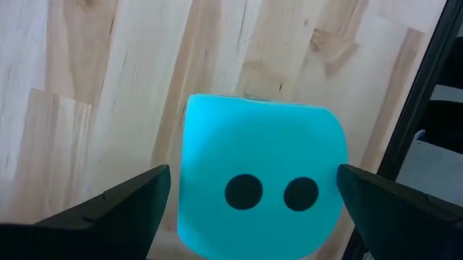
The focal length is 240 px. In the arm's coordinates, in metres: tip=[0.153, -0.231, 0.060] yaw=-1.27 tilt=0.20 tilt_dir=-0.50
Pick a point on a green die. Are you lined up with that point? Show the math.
Green die: pixel (261, 166)
Where the gripper would land: (255, 172)
Offset right in the image ≈ 0.000 m
Offset up in the image ≈ 0.007 m
Image right, in the arm's axes = (cos(yaw), sin(yaw)) = (cos(-1.27), sin(-1.27)) = (0.296, -0.955)
Image up, in the arm's axes = (-sin(yaw), cos(yaw)) = (0.955, 0.296)
Move = offset right · image right + offset up · image up = 0.000 · (0.296, -0.955) + 0.007 · (0.955, 0.296) = (0.007, 0.002) m
Goal = tip + move = (0.153, -0.231) + (0.007, 0.002) = (0.160, -0.229) m
Distance to move = √(0.007² + 0.002²) = 0.007 m
Lined up (within 0.02 m)? 0.007 < 0.02, so yes
